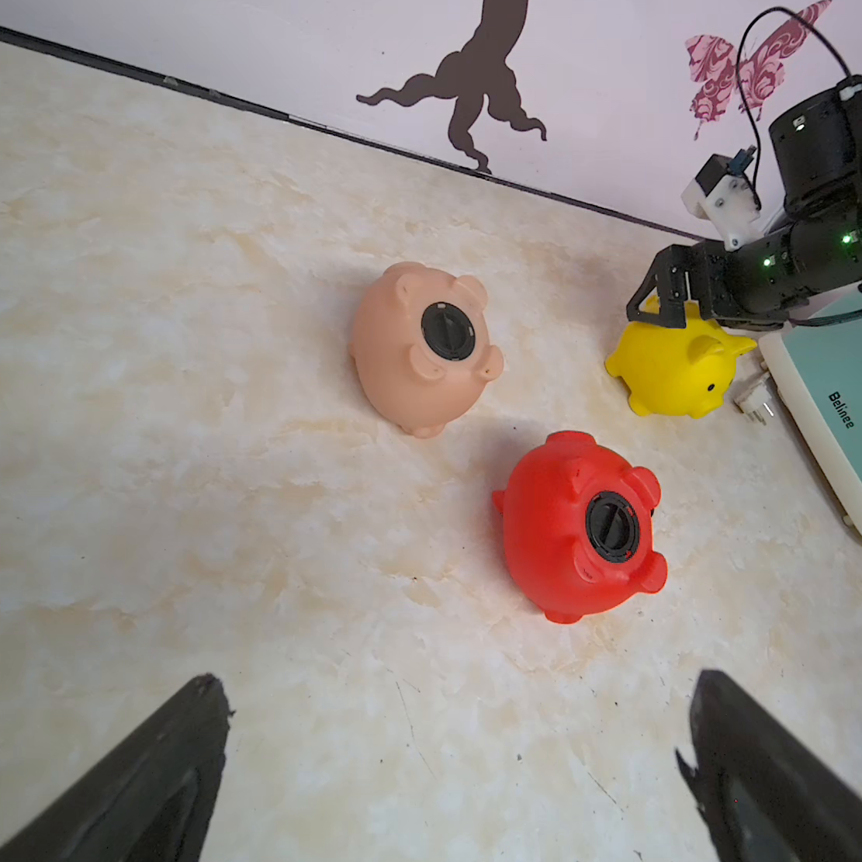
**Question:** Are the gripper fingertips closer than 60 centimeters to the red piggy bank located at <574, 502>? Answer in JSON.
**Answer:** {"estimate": true}

